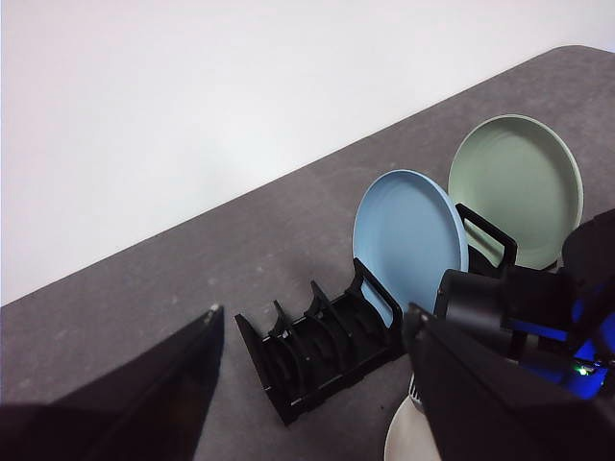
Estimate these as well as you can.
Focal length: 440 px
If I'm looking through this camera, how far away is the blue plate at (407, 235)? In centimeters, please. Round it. roughly 55 cm
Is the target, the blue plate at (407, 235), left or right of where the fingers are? right
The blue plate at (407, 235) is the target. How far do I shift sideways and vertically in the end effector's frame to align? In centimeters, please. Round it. right 12 cm / down 13 cm
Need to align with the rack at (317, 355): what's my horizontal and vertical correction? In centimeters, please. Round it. right 0 cm / down 27 cm
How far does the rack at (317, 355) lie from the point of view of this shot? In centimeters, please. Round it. roughly 55 cm
